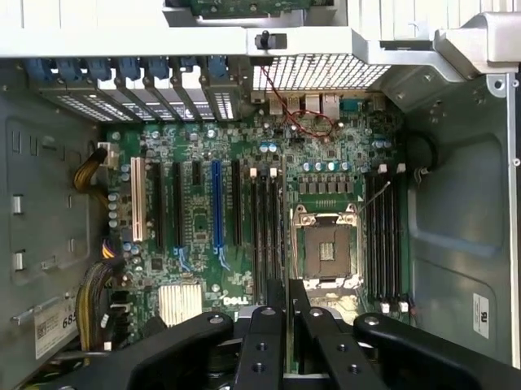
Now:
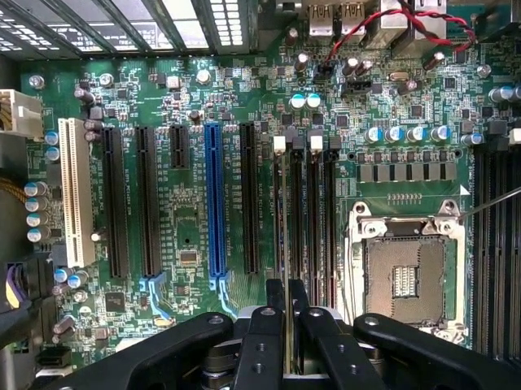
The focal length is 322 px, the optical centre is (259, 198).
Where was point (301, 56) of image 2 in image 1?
[265, 124]
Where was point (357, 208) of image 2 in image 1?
[299, 208]
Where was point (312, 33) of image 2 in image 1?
[271, 113]
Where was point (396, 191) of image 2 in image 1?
[321, 198]
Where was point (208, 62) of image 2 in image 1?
[214, 125]
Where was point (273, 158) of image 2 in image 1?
[250, 179]
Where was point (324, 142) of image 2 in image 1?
[279, 171]
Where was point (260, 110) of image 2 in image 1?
[243, 153]
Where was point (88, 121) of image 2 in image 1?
[146, 158]
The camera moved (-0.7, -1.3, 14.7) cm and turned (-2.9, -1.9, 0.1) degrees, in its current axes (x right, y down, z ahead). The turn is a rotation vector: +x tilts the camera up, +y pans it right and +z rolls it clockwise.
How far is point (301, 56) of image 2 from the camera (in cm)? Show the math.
In image 1: (265, 124)
Lens distortion: small
Corrected for the turn = (265, 124) rotated by (2.9, 1.9, -0.1) degrees = (276, 107)
Shift in y = 107 - 56 = 51 px
Pixels from centre = 107 - 198 = -91 px
Depth = (focal length * move down - pixels from centre * move ahead) / shift = (322 * (-1.3) - (-91) * 14.7) / 51 = (-418.6 - (-1337.7)) / 51 = 919.1 / 51 = 18.0 cm
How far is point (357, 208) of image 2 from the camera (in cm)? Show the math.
In image 1: (299, 208)
Lens distortion: small
Corrected for the turn = (299, 208) rotated by (2.9, 1.9, -0.1) degrees = (310, 192)
Shift in x = 310 - 357 = -47 px
Pixels from centre = 310 - 259 = 51 px
Depth = (focal length * move right - pixels from centre * move ahead) / shift = (322 * (-0.7) - 51 * 14.7) / (-47) = (-225.4 - 749.7) / (-47) = -975.1 / (-47) = 20.7 cm
